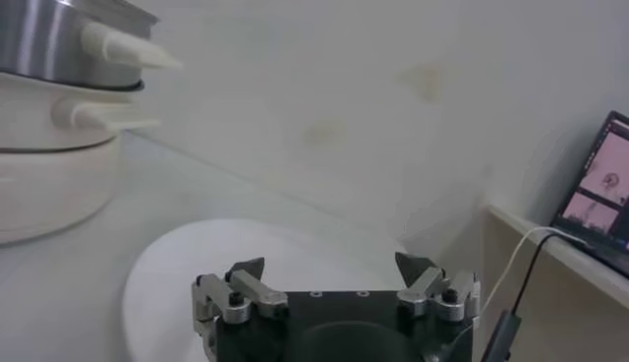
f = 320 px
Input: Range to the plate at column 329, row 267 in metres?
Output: About 0.460 m.
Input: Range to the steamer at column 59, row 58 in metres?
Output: About 0.234 m.
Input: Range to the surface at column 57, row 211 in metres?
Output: About 0.296 m.
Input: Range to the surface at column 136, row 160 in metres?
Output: About 0.532 m.
